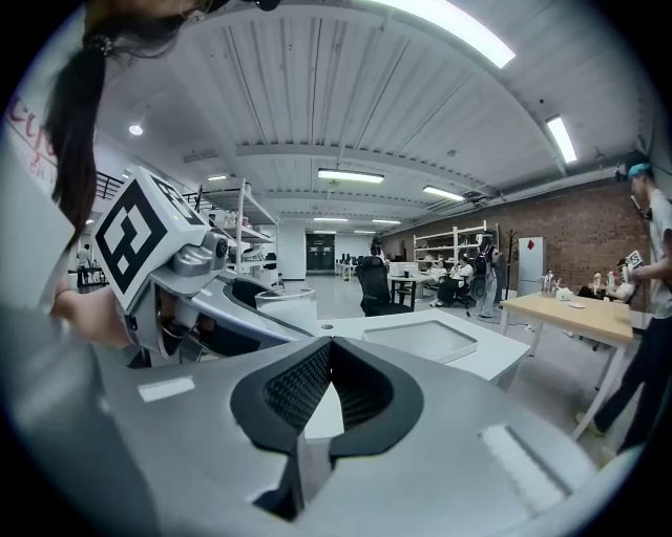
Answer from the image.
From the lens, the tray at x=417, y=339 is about 0.50 metres away.
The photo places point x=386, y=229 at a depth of 5.01 metres.
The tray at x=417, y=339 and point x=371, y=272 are 1.59 metres apart.
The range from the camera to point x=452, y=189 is 3.02 metres.
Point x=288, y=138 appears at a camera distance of 1.85 metres.
